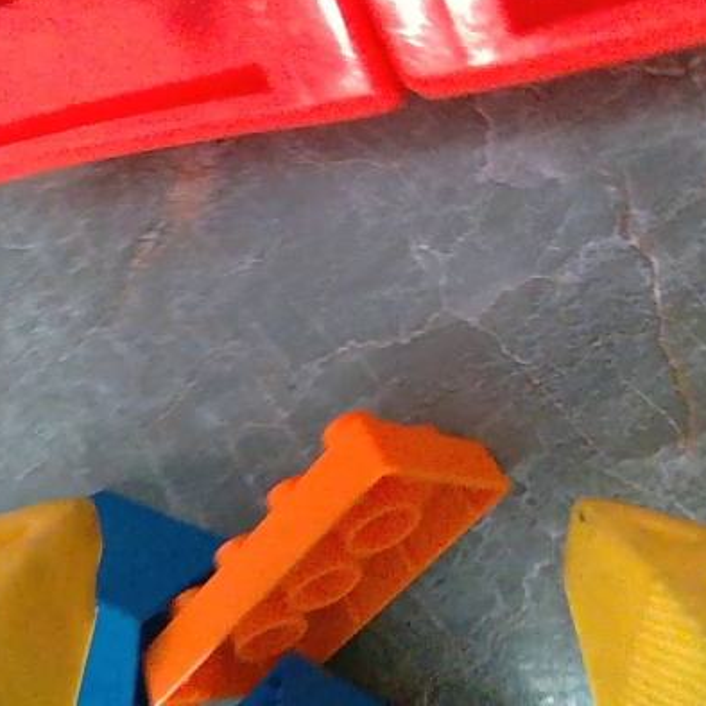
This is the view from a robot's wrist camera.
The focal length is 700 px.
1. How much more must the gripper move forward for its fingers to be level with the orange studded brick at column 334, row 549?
About 0.5 inches
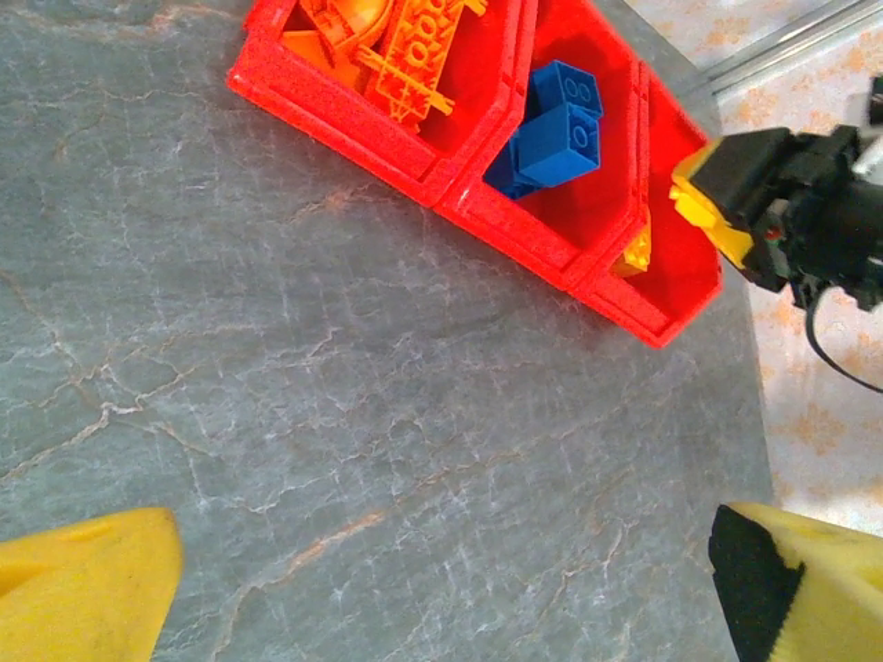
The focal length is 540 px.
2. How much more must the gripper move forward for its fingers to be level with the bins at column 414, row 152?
About 8.8 inches
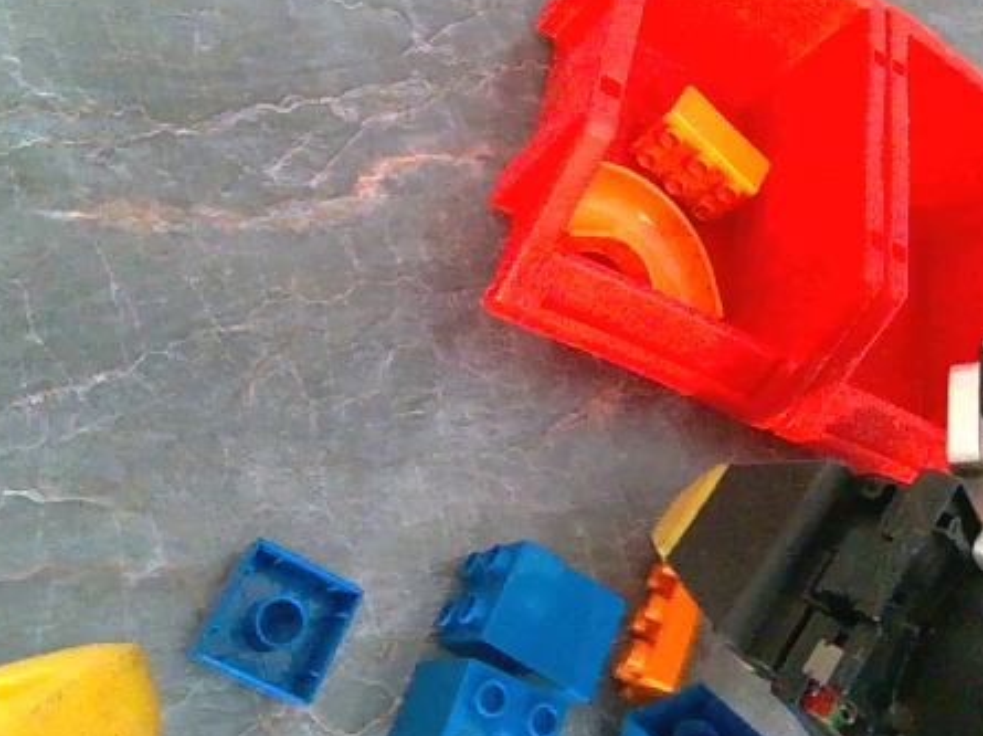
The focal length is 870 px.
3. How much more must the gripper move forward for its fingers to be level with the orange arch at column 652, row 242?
About 9.8 inches
